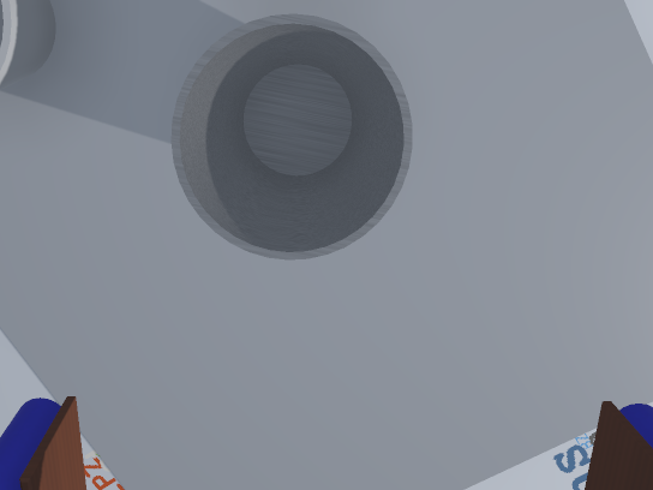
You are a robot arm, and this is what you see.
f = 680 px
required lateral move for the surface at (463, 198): right
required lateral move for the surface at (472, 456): right
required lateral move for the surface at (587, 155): right
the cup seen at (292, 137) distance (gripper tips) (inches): 9
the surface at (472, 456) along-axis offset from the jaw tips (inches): 9
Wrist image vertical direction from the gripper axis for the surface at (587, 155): up
